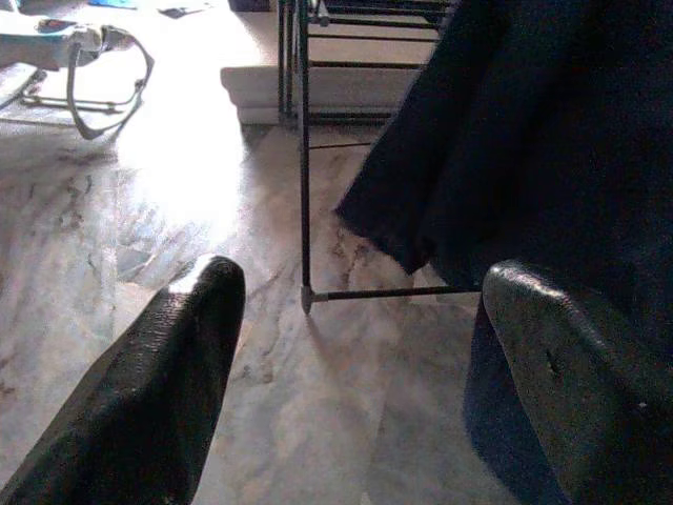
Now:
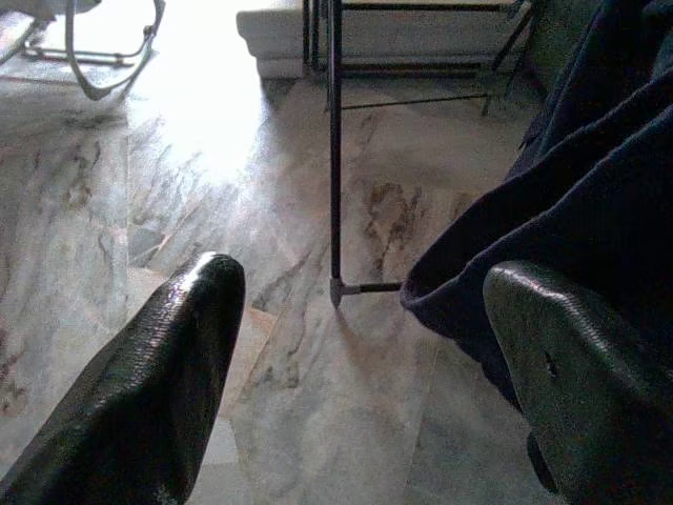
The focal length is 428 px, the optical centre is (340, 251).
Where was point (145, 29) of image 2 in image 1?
[136, 82]
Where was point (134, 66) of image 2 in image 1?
[124, 113]
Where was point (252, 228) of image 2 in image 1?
[231, 249]
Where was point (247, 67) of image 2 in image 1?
[228, 115]
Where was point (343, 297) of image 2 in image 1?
[313, 304]
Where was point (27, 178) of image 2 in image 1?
[22, 205]
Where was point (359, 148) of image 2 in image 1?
[327, 183]
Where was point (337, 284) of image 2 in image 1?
[307, 292]
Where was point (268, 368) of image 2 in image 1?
[244, 367]
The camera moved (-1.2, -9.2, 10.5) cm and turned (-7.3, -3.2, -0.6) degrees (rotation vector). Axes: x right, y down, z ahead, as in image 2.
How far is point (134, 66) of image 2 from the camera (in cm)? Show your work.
In image 1: (124, 113)
Lens distortion: small
Without the rotation = (124, 113) rotated by (7.3, 3.2, 0.6) degrees = (145, 52)
Disparity in y = 52 - 66 = -14 px
Pixels from centre = 52 - 251 = -199 px
Depth = (focal length × move down - pixels from centre × move ahead) / disparity = (428 × (-9.2) - (-199) × 10.5) / (-14) = (-3937.6 - (-2089.5)) / (-14) = -1848.1 / (-14) = 132.0 cm
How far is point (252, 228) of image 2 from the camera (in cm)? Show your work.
In image 1: (231, 249)
Lens distortion: small
Without the rotation = (231, 249) rotated by (7.3, 3.2, 0.6) degrees = (256, 193)
Disparity in y = 193 - 228 = -35 px
Pixels from centre = 193 - 251 = -58 px
Depth = (focal length × move down - pixels from centre × move ahead) / disparity = (428 × (-9.2) - (-58) × 10.5) / (-35) = (-3937.6 - (-609)) / (-35) = -3328.6 / (-35) = 95.1 cm
